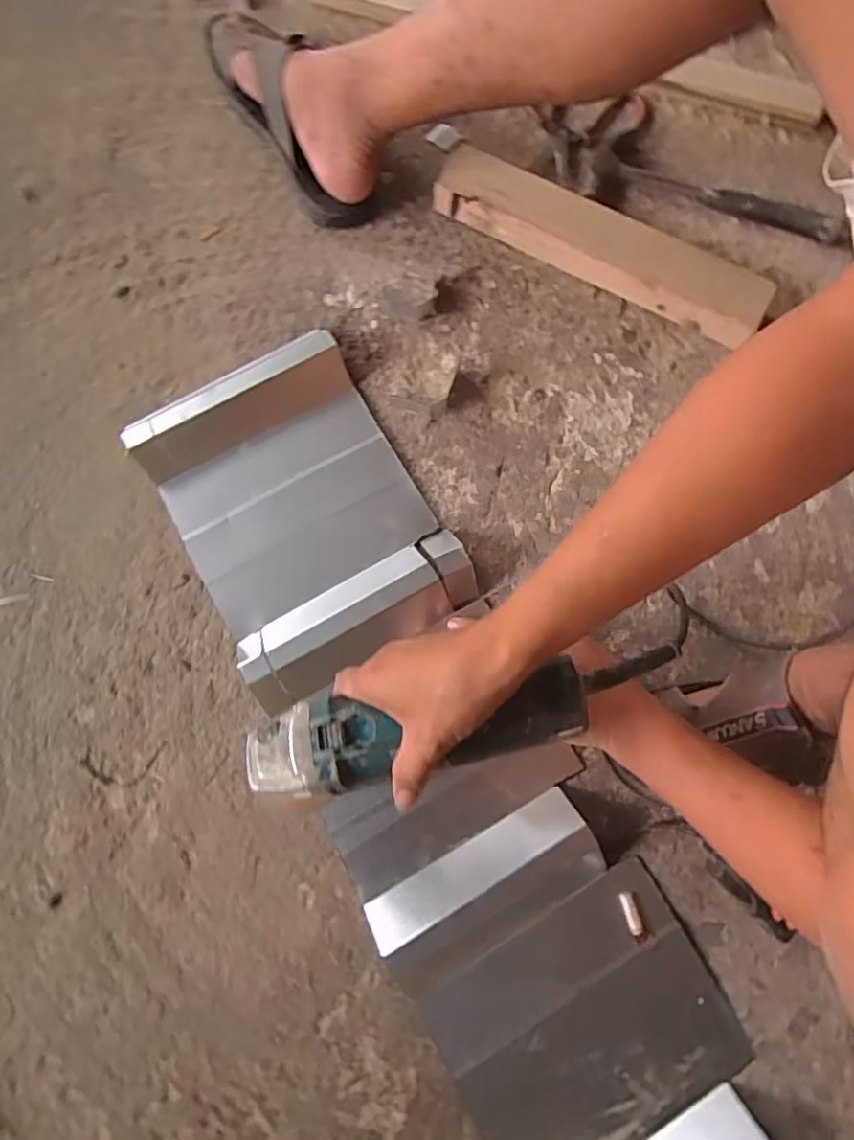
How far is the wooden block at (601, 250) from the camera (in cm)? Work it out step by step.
Opposite edges: (441, 170), (763, 322)
Actual span ≈ 36.4 cm
Apparent span = √((763 - 441)² + (322 - 170)²) = 356 px
Focal length ≈ 620 px
Distance from the camera = focal length × actual span / apparent span = 620 × 36.4 / 356 = 63.4 cm
